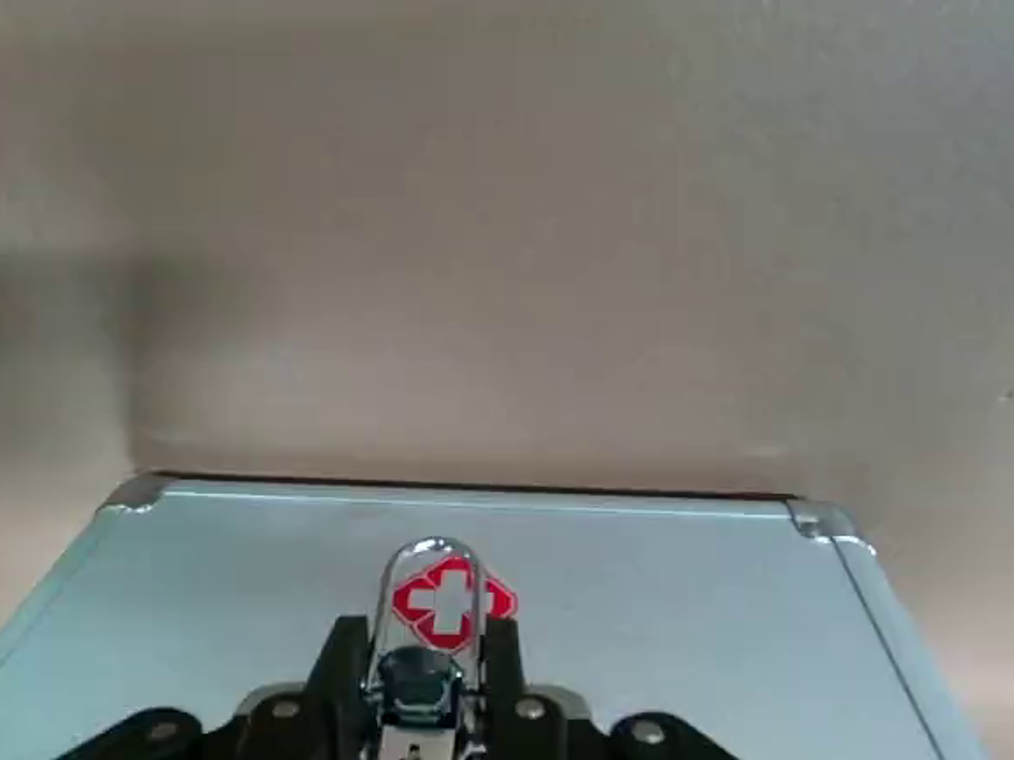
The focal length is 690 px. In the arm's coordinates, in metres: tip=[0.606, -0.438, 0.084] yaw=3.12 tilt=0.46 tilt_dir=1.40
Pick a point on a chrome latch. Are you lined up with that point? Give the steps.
Chrome latch: at (411, 727)
Going straight down, the gripper lands at: (428, 654)
Offset right in the image ≈ -0.001 m
Offset up in the image ≈ -0.001 m
Image right, in the arm's axes = (cos(yaw), sin(yaw)) = (cos(3.12), sin(3.12)) = (-1.000, 0.022)
Image up, in the arm's axes = (-sin(yaw), cos(yaw)) = (-0.022, -1.000)
Move = offset right × image right + offset up × image up = -0.001 × (-1.000, 0.022) + (-0.001) × (-0.022, -1.000) = (0.001, 0.001) m
Target = tip + move = (0.606, -0.438) + (0.001, 0.001) = (0.607, -0.437) m
Length of the move = √(0.001² + 0.001²) = 0.001 m
Lined up (within 0.02 m)? 0.001 < 0.02, so yes
